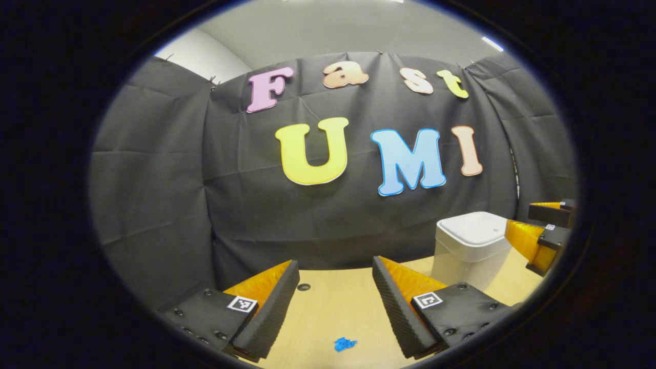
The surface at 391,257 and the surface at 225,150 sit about 117.1cm from each other.
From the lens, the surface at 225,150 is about 81.0cm away.
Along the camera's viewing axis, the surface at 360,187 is 78.6cm out.
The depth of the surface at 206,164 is 80.5cm.
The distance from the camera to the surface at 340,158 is 78.5cm.
